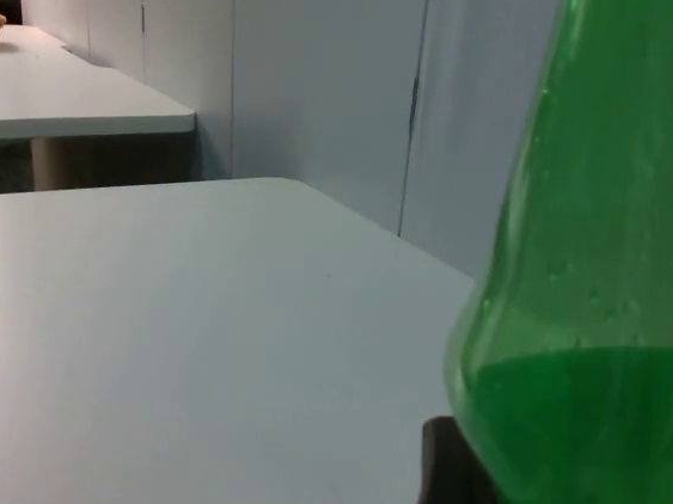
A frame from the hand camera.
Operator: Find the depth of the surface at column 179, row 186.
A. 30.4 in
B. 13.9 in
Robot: A. 30.4 in
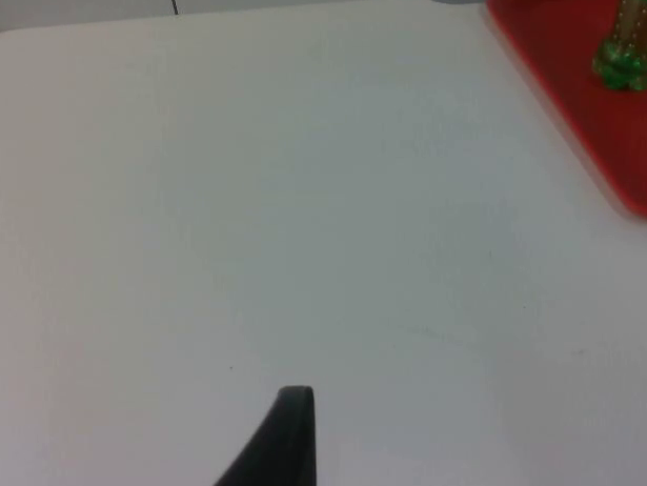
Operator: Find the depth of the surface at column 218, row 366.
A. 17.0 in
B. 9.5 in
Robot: A. 17.0 in
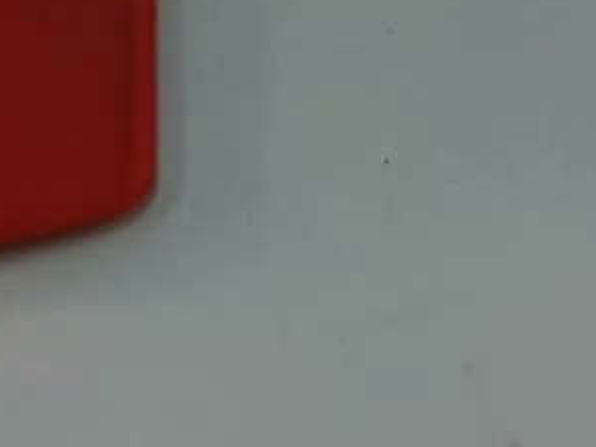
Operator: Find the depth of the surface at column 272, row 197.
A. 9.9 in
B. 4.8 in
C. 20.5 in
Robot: C. 20.5 in
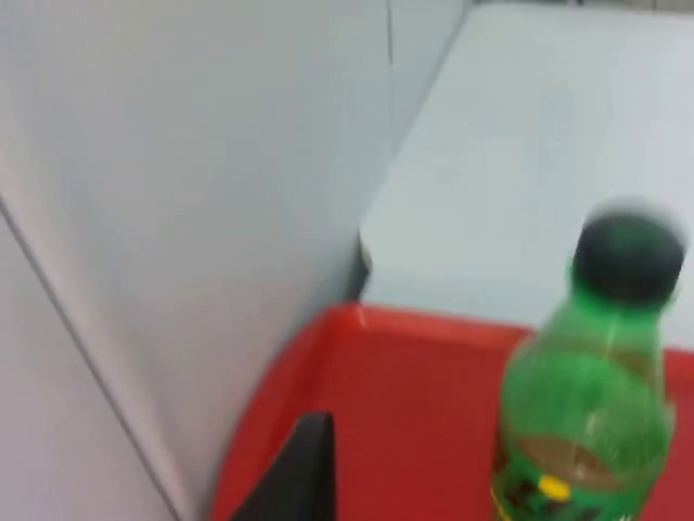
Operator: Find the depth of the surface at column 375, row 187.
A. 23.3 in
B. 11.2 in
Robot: A. 23.3 in
